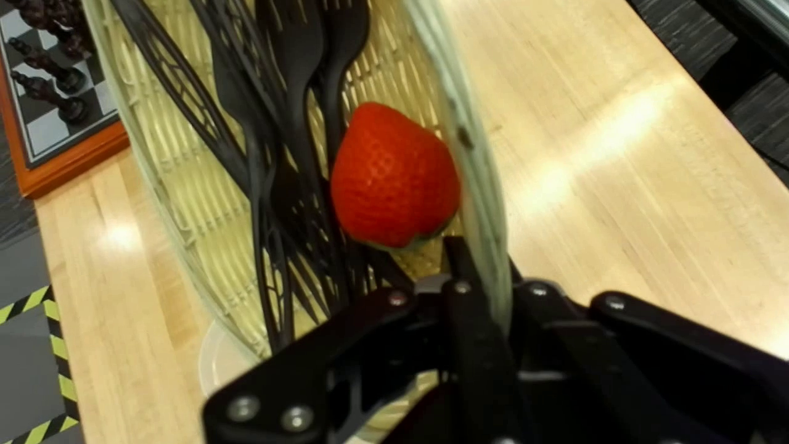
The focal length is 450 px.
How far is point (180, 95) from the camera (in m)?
0.201
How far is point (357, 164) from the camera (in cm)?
15.6
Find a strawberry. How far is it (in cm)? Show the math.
Pixel: (395, 176)
Edges: (372, 245), (419, 125)
Apparent size = sqrt((419 - 372)^2 + (245 - 125)^2) = 129 px
Real size ≈ 4.6 cm
Distance = focal length * real size / apparent size = 450 * 4.6 / 129 = 16.0 cm
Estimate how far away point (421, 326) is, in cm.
11.9
